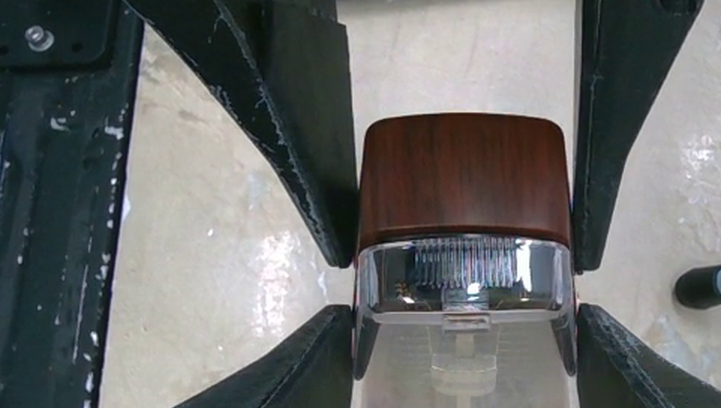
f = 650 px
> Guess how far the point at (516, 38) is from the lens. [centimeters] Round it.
From the lens, the point at (516, 38) is about 36 cm away.
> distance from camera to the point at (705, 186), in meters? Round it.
The depth of the point at (705, 186) is 0.31 m.
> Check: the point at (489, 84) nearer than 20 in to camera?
Yes
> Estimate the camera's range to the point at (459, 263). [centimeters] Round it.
The point at (459, 263) has a depth from the camera of 11 cm.
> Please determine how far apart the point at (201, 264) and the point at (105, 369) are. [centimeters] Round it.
The straight-line distance between the point at (201, 264) and the point at (105, 369) is 7 cm.
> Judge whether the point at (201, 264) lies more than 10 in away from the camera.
Yes
